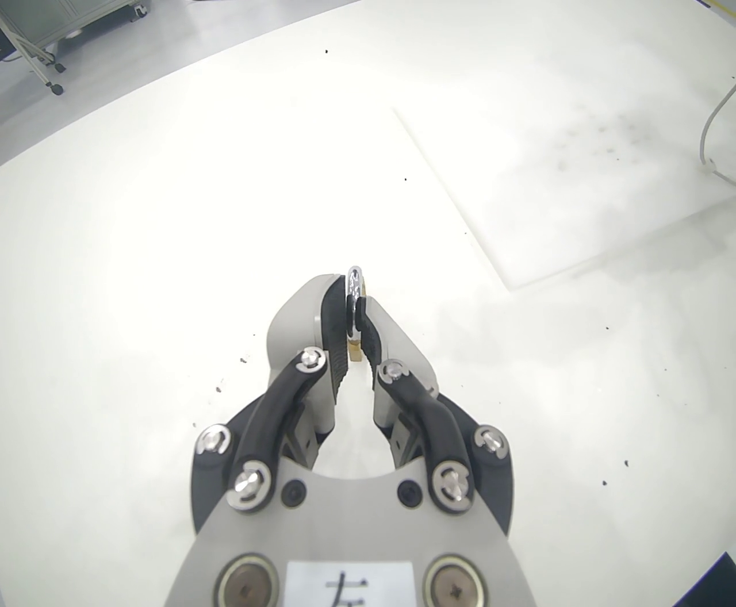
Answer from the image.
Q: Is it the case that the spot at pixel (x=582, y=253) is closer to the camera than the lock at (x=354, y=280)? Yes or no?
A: No
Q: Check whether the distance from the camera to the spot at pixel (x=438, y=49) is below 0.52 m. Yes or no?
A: Yes
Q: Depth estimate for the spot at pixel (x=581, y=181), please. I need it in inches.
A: Roughly 8.1 in
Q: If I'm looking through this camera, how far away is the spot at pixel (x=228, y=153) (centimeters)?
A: Roughly 23.9 cm
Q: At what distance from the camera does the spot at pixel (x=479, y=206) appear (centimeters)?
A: Roughly 20.5 cm
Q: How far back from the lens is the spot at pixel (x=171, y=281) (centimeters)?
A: Roughly 20.4 cm
